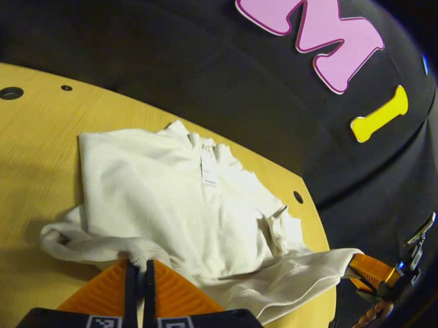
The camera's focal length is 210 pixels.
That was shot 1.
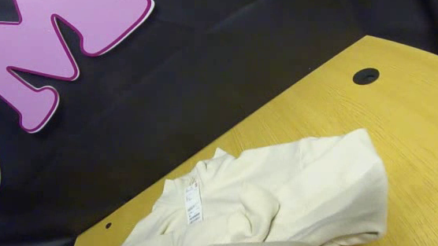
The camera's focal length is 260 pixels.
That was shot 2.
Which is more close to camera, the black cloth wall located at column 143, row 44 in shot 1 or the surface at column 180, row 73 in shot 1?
The black cloth wall located at column 143, row 44 in shot 1 is the nearer one.
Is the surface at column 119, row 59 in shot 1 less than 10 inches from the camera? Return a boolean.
False
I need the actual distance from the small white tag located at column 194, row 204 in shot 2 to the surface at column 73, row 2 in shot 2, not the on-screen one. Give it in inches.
Around 18.4 inches.
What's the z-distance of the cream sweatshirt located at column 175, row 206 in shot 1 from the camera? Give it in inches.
11.0 inches, roughly.
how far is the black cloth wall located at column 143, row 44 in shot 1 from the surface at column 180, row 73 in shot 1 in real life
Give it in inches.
Looks like 4.0 inches.
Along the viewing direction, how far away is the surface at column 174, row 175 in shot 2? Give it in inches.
Roughly 22.9 inches.
